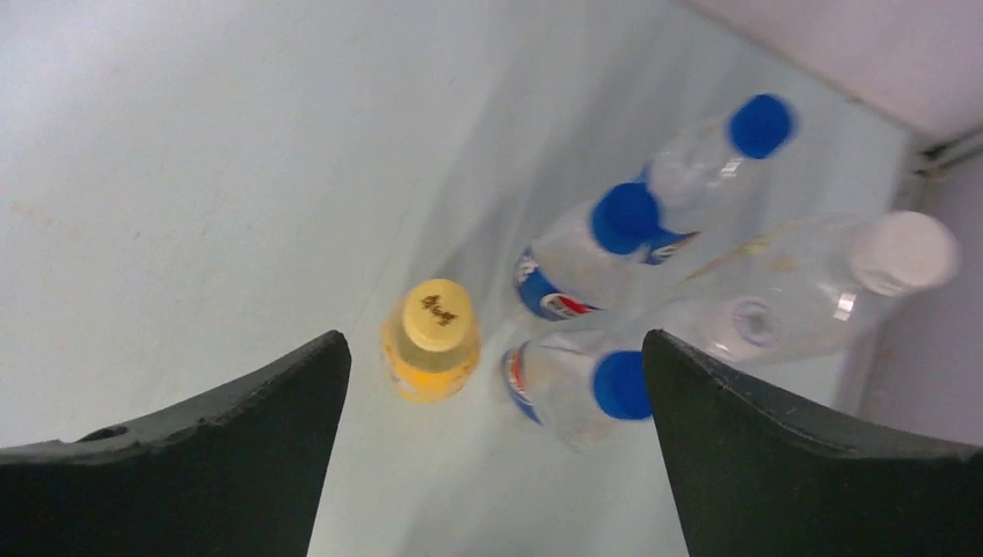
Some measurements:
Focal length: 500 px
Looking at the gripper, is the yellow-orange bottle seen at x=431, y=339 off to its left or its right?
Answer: left
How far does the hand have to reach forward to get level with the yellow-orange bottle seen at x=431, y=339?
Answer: approx. 0.037 m
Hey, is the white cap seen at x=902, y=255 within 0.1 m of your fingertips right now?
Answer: no
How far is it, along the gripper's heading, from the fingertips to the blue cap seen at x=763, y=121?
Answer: approx. 0.145 m
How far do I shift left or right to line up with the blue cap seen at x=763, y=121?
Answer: right: 0.140 m
